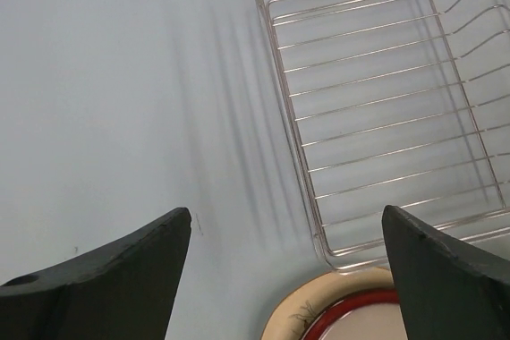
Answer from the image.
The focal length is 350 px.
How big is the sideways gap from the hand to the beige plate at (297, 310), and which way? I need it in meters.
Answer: Estimate: 0.010 meters right.
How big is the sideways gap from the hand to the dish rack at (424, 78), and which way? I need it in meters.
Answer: Estimate: 0.166 meters right.
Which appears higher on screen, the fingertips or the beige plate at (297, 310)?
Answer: The fingertips are higher in the picture.
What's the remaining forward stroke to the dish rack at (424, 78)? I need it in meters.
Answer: Roughly 0.272 meters.
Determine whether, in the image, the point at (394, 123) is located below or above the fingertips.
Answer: In the image, the point at (394, 123) is above the fingertips.
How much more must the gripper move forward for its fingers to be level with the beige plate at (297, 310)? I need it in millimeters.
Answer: 35 millimeters ahead.
